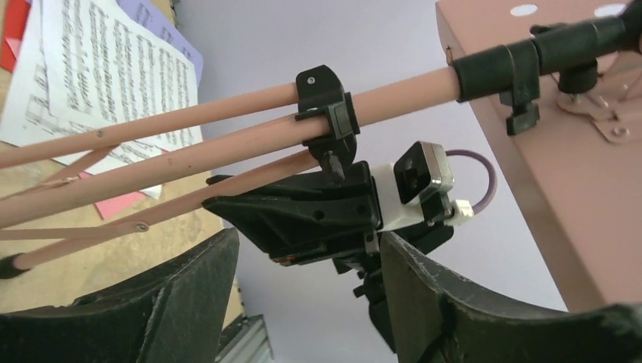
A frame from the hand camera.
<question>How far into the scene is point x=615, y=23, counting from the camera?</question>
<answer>0.161 m</answer>
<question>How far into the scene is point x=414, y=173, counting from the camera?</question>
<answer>0.258 m</answer>
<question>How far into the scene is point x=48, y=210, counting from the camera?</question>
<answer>0.195 m</answer>
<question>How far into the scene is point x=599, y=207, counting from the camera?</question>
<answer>0.153 m</answer>
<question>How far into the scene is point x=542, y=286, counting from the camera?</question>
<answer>0.594 m</answer>
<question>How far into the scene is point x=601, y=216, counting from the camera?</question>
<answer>0.151 m</answer>
